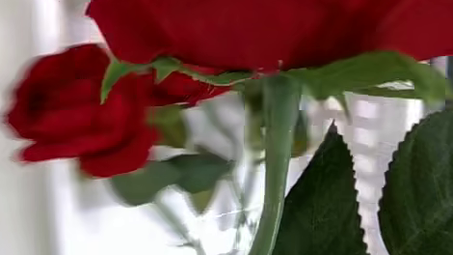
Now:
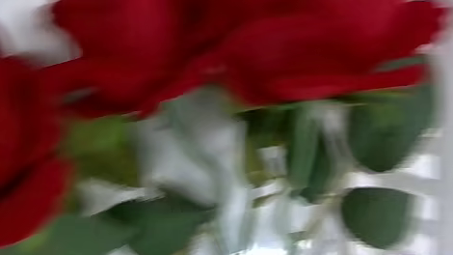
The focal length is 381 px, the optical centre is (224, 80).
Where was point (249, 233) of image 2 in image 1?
[253, 180]
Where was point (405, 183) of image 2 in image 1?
[358, 149]
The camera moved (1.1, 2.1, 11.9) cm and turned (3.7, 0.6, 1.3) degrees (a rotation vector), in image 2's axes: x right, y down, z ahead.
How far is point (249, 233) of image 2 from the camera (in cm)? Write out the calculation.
Match in image 1: (253, 180)
Lens distortion: small
Corrected for the turn = (253, 180) rotated by (-3.7, -0.6, -1.3) degrees = (252, 206)
Disparity in y = 206 − 233 = -27 px
Pixels from centre = 206 − 80 = 126 px
Depth = (focal length × move down − pixels from centre × move ahead) / disparity = (381 × 2.1 − 126 × 11.9) / (-27) = (800.1 − 1499.4) / (-27) = -699.3 / (-27) = 25.9 cm
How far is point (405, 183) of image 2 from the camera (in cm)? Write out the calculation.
Match in image 1: (358, 149)
Lens distortion: small
Corrected for the turn = (358, 149) rotated by (-3.7, -0.6, -1.3) degrees = (357, 171)
Disparity in x = 357 − 405 = -48 px
Pixels from centre = 357 − 224 = 133 px
Depth = (focal length × move right − pixels from centre × move ahead) / disparity = (381 × 1.1 − 133 × 11.9) / (-48) = (419.1 − 1582.7) / (-48) = -1163.6 / (-48) = 24.2 cm
